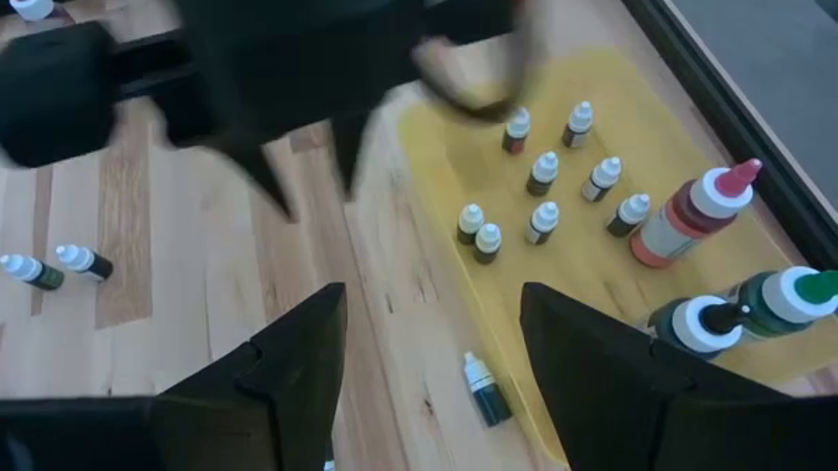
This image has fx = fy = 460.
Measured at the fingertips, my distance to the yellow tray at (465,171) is 290 mm.
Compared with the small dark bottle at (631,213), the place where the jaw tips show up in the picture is lower.
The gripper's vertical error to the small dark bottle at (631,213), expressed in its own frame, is 55 mm down.
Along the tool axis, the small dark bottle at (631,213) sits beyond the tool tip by 216 mm.
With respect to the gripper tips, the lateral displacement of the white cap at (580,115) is 141 mm to the right.
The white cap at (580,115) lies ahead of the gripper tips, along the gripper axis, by 275 mm.
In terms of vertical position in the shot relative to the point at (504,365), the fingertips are further up.
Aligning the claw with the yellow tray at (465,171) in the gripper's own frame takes 53 mm to the right and 40 mm down.
